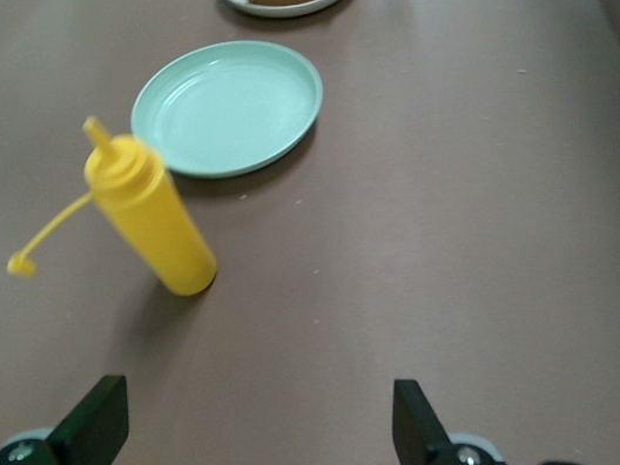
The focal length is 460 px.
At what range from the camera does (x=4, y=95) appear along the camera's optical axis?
54.3 cm

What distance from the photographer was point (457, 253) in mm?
377

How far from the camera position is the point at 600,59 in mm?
490

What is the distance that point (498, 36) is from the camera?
52.5cm

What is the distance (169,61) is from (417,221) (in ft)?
1.207

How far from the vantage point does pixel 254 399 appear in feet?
1.062

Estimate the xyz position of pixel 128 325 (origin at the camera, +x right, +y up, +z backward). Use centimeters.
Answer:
(-14.7, -7.5, -36.3)

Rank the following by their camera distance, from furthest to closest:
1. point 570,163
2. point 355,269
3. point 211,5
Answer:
point 211,5
point 570,163
point 355,269

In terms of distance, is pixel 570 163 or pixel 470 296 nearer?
pixel 470 296

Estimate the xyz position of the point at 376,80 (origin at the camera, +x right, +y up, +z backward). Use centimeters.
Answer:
(7.3, 16.8, -50.0)

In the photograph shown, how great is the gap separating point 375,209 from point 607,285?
7.38 inches

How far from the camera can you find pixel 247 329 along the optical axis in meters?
0.353

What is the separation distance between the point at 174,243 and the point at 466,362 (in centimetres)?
22.3

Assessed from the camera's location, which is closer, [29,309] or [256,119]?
[29,309]

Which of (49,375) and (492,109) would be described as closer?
(49,375)

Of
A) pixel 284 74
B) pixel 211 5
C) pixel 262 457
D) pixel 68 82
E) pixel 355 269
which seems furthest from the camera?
pixel 211 5

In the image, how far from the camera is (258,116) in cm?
47.4

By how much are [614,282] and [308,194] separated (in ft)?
0.836

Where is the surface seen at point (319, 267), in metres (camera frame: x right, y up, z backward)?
(0.008, -0.029, -0.379)

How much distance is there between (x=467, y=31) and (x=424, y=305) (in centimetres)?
35.9

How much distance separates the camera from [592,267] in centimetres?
36.1

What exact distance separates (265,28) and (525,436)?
1.691ft

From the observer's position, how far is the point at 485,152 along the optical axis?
43.3 cm
